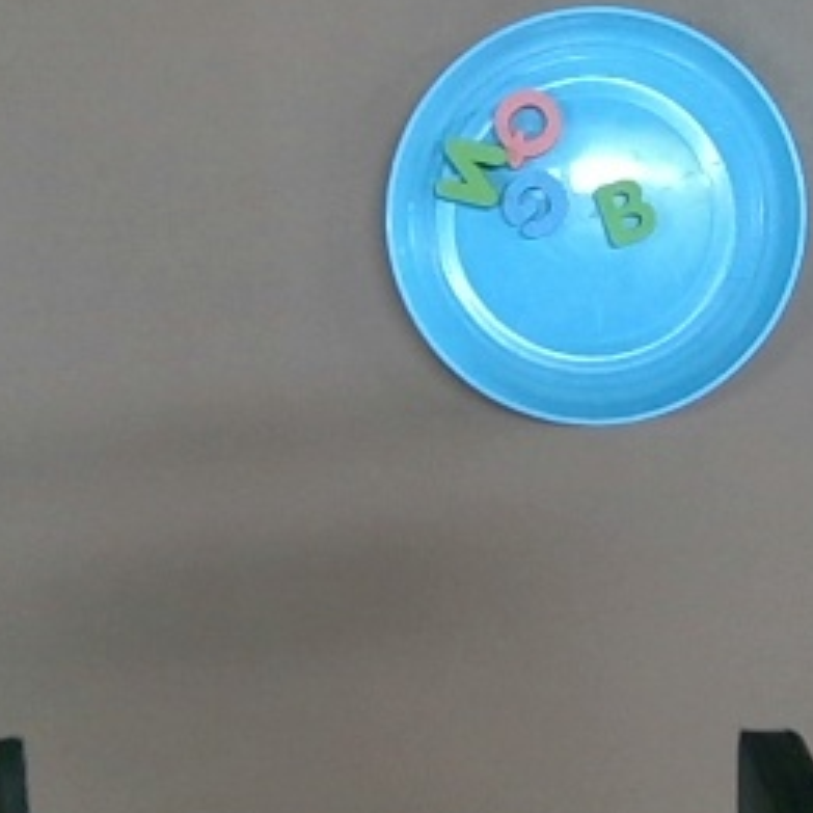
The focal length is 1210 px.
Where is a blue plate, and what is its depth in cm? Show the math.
Position in the image: (596, 281)
Edge pixels: (387, 214), (805, 214)
Apparent span = 805 - 387 = 418 px
Real span ≈ 19.7 cm
Distance from the camera = focal length * real span / apparent span = 1210 * 19.7 / 418 = 57.0 cm
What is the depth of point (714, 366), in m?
0.573
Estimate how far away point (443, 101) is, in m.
0.578
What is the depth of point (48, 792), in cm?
63.0
